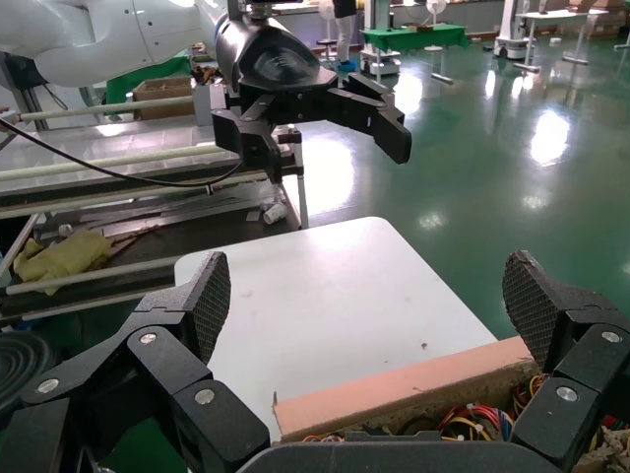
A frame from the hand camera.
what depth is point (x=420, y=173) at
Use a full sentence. Seen from the camera, point (x=420, y=173) lies at a depth of 3121 mm.
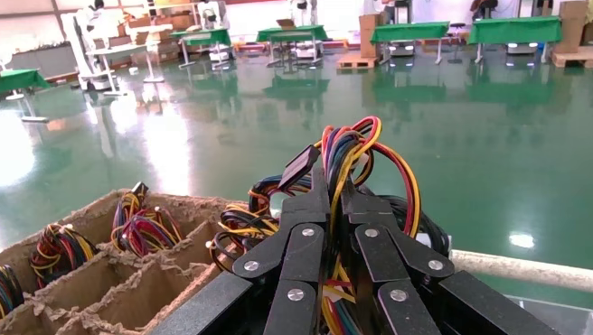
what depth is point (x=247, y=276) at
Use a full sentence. Seen from the camera, point (x=247, y=276) lies at a depth of 98 mm.
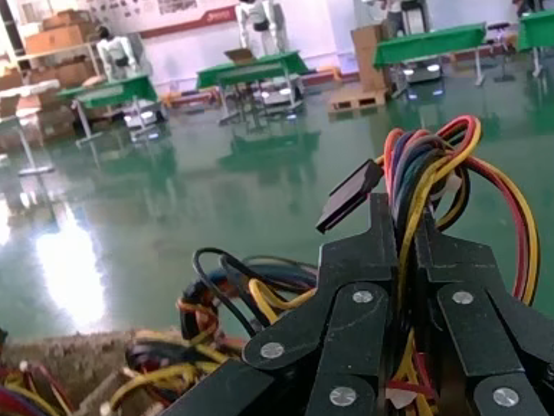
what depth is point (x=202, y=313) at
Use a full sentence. Seen from the camera, point (x=202, y=313) lies at a depth of 380 mm.
